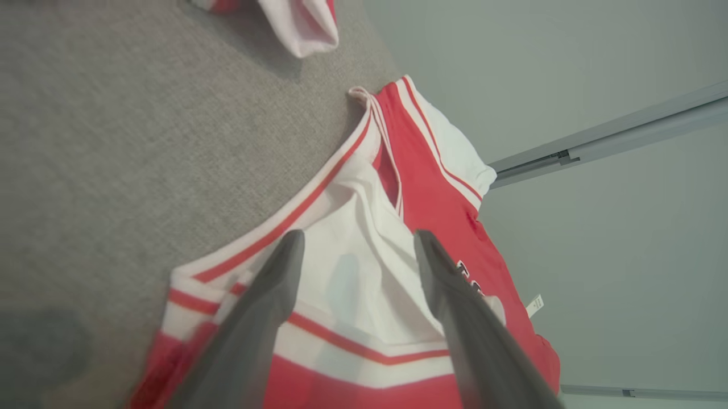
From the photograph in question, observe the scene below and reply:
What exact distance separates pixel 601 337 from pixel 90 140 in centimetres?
117.8

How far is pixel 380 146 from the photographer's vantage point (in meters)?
0.172

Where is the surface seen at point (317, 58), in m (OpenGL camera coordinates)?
(-0.025, 0.080, -0.164)

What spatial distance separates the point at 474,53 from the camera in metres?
0.504

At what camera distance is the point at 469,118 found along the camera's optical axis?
0.578 metres

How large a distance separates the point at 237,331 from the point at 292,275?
0.078 feet

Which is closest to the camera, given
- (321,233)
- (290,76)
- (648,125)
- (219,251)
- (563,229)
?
(219,251)

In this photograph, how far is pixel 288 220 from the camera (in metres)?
0.113

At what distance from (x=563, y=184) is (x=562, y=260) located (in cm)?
23.5

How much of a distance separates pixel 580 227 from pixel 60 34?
2.728 ft

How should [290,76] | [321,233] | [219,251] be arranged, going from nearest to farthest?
[219,251], [321,233], [290,76]

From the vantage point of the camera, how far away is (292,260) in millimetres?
86

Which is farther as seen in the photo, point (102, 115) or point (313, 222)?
point (313, 222)

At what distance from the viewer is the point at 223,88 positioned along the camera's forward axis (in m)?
0.110

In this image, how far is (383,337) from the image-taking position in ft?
0.401

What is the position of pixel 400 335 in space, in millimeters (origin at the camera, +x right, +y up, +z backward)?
(18, -65, -130)

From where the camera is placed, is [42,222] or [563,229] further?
[563,229]

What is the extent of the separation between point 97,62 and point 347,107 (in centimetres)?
11.6

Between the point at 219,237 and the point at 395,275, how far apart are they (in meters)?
0.074

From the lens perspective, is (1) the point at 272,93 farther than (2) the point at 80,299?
Yes

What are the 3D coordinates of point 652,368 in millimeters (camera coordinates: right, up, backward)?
(910, -541, -806)

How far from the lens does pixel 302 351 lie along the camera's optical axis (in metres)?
0.096

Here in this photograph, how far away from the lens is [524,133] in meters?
0.560
